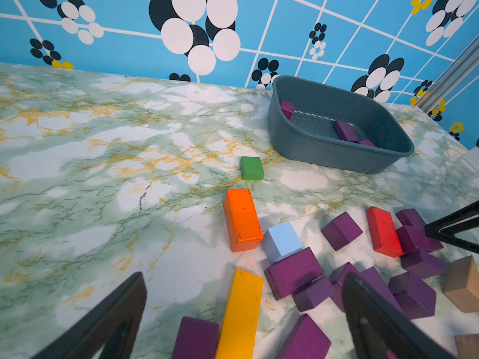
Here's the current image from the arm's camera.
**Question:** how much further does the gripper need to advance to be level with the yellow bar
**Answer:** 0.046 meters

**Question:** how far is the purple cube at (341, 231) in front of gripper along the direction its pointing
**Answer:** 0.123 meters

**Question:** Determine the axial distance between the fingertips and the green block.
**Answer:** 0.200 meters

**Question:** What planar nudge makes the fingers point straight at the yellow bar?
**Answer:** 0.003 meters right / 0.098 meters down

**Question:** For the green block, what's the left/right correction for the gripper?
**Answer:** 0.017 meters right

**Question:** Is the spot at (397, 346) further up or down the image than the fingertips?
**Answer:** down

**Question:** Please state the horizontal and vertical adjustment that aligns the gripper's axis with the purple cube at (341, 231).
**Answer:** 0.122 meters right / 0.085 meters down

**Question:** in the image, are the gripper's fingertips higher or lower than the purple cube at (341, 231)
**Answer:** lower

